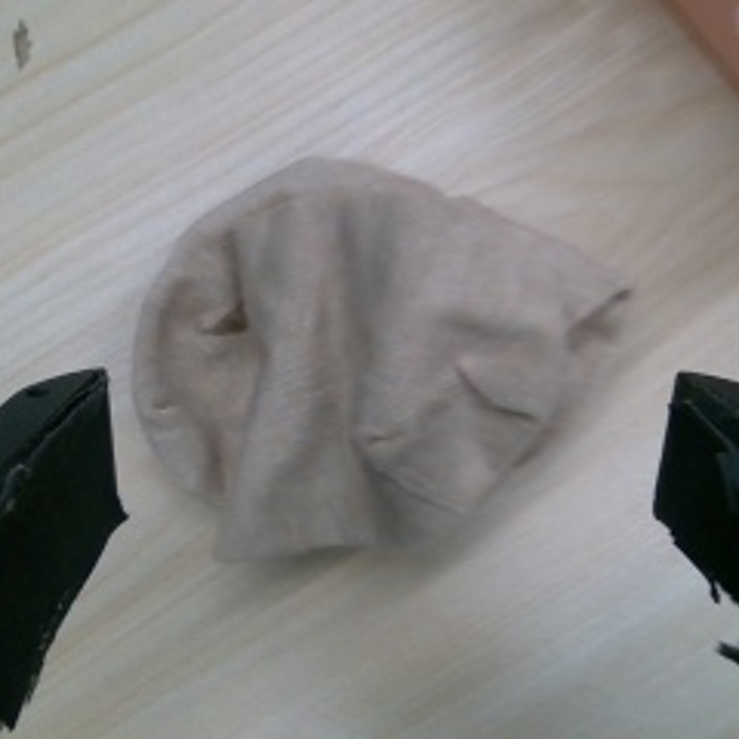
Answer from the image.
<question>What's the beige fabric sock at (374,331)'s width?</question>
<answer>Approx. 113 mm.</answer>
